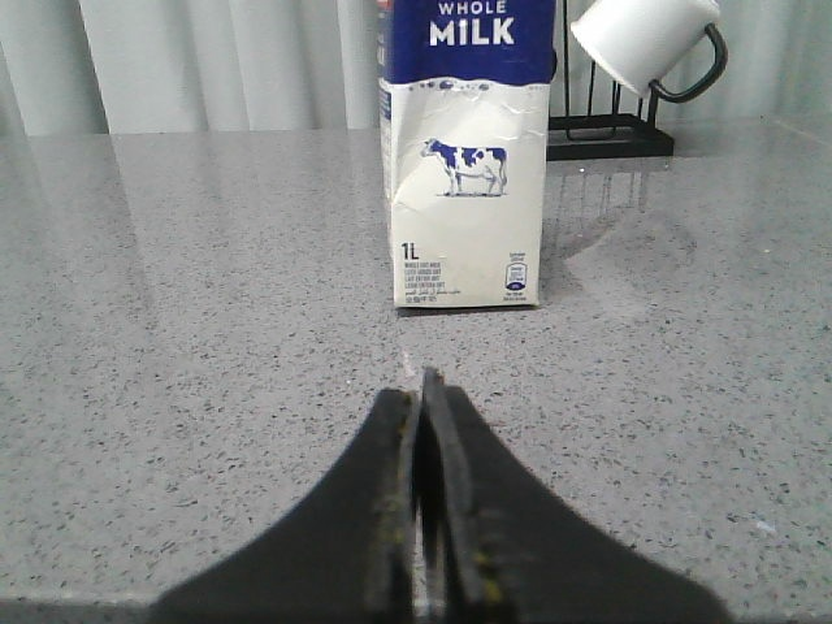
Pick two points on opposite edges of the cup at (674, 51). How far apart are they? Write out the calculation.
Physical span ~ 10.7 cm
Edge pixels: (586, 51), (726, 51)
Span in pixels = 726 - 586 = 140 px
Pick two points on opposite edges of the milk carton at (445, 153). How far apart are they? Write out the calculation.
Physical span ~ 7.3 cm
Edge pixels: (382, 153), (544, 153)
Span in pixels = 544 - 382 = 162 px
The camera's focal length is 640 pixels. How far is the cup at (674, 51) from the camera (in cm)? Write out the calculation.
Distance from the camera = focal length * physical span / span in pixels = 640 * 10.7 / 140 = 48.9 cm
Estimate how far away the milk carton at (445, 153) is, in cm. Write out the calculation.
Distance from the camera = focal length * physical span / span in pixels = 640 * 7.3 / 162 = 28.8 cm
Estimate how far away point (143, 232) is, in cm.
45.3
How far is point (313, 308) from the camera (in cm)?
33.6
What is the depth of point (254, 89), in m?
0.728
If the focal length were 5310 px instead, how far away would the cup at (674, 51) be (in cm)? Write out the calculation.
Distance from the camera = focal length * physical span / span in pixels = 5310 * 10.7 / 140 = 405.8 cm
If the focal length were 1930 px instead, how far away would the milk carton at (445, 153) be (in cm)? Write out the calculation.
Distance from the camera = focal length * physical span / span in pixels = 1930 * 7.3 / 162 = 87.0 cm
